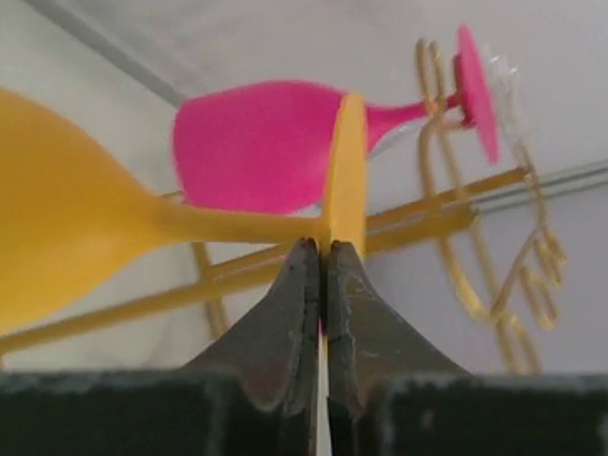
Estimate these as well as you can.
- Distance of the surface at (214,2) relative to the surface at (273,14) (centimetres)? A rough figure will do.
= 6
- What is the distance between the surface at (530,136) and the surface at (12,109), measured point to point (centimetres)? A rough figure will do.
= 82
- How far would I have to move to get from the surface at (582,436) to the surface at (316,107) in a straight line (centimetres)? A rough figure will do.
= 32
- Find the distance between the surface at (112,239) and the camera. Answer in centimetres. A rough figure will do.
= 14
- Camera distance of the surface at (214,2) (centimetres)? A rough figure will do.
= 59
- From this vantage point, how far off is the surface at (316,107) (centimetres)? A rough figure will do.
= 35
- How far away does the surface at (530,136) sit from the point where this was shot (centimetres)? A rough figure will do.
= 86
